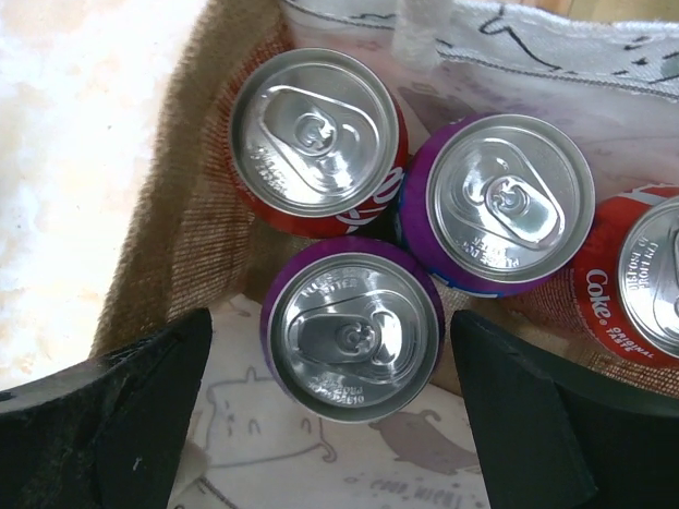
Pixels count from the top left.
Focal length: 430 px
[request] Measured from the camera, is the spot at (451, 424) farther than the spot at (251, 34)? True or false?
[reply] True.
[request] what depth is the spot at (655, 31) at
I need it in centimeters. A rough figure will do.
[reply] 10
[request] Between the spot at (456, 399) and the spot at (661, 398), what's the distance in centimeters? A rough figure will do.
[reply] 16
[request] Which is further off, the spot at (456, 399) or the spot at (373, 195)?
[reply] spot at (456, 399)
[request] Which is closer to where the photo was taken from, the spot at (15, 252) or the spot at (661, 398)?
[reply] spot at (661, 398)
